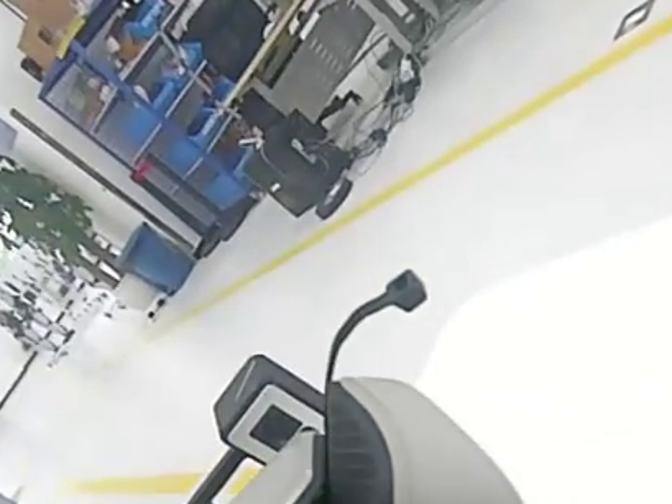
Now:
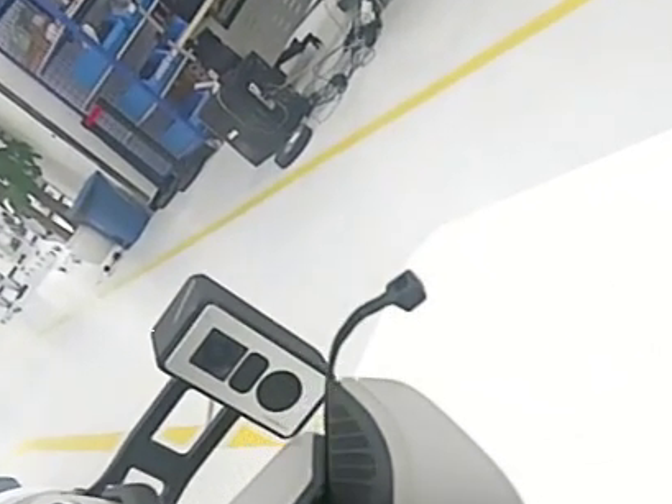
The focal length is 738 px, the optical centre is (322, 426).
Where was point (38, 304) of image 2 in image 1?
[84, 348]
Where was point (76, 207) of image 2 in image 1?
[123, 256]
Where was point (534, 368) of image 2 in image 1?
[568, 429]
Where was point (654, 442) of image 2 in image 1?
out of view
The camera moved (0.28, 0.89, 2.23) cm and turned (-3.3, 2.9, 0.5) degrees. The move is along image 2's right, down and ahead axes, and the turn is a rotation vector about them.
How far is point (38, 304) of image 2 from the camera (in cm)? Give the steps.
Match in image 1: (84, 348)
Lens distortion: small
Without the rotation = (84, 348) rotated by (3.3, -2.9, -0.5) degrees = (39, 305)
Shift in x = 39 - 38 = 1 px, too small to triangulate
Depth ≈ 583.6 cm
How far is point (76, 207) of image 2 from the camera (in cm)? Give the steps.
Match in image 1: (123, 256)
Lens distortion: small
Without the rotation = (123, 256) rotated by (3.3, -2.9, -0.5) degrees = (77, 210)
Shift in y = 210 - 207 = 3 px, too small to triangulate
Depth ≈ 503.9 cm
